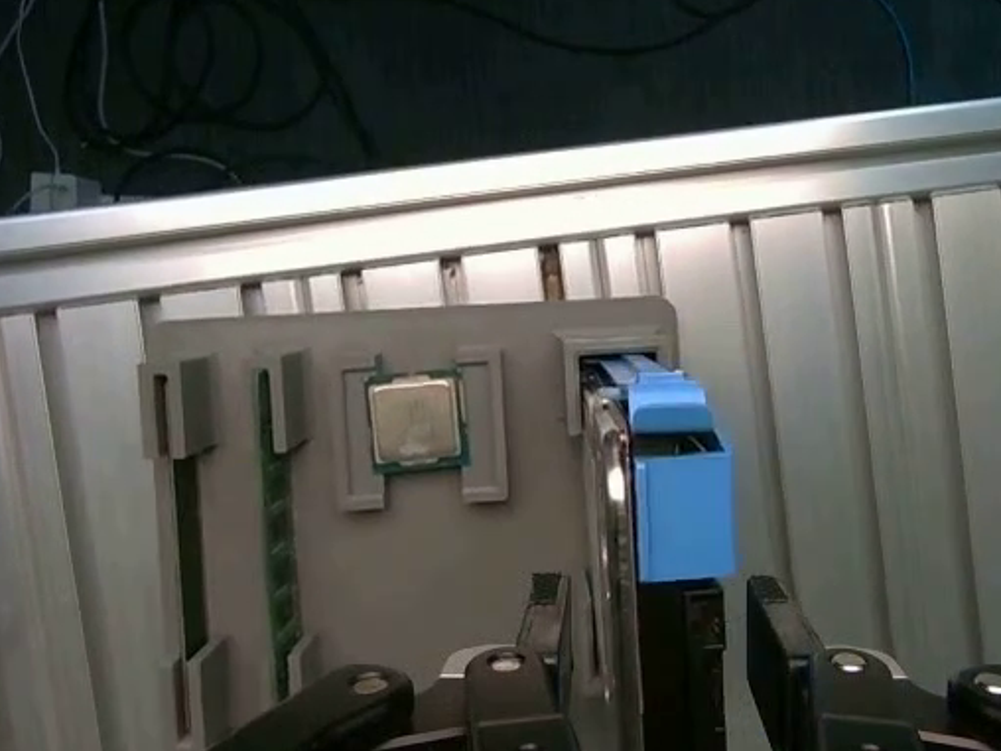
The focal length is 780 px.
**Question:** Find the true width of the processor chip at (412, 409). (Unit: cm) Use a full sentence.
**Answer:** The true width of the processor chip at (412, 409) is 3.4 centimeters.

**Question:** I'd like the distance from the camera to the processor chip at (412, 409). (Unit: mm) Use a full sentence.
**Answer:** The camera is separated from the processor chip at (412, 409) by 294 millimeters.

